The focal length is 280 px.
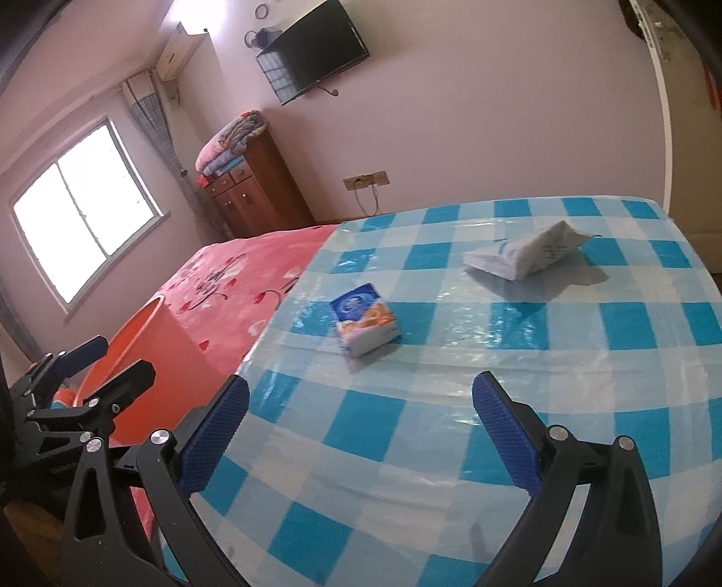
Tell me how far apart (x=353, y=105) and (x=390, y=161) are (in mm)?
412

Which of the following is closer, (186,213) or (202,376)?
(202,376)

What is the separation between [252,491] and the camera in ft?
0.61

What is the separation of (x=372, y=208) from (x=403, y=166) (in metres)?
0.43

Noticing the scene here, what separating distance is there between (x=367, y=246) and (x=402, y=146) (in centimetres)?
126.5

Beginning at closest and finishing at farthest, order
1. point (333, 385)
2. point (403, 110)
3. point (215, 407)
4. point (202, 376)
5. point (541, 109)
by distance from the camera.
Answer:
1. point (215, 407)
2. point (333, 385)
3. point (202, 376)
4. point (541, 109)
5. point (403, 110)

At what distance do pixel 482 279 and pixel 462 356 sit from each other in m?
0.10

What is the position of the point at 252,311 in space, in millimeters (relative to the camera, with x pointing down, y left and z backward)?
(32, 281, -668)

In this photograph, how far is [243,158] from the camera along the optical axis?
65.92 inches

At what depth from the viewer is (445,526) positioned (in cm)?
12.7

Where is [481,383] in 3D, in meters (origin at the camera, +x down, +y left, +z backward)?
(0.034, -0.048, -0.102)

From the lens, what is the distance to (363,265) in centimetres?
38.7

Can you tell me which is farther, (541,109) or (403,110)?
(403,110)

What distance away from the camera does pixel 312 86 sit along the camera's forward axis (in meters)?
1.25

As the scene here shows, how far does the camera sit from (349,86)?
123.1 cm

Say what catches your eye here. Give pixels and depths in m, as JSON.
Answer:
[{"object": "checked table", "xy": [586, 407], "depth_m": 0.142}, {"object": "small tissue pack", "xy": [366, 320], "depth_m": 0.261}, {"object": "crumpled white wrapper", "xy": [528, 253], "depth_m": 0.219}]

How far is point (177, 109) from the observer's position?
1.91 metres

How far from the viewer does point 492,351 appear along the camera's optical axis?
21.4 cm
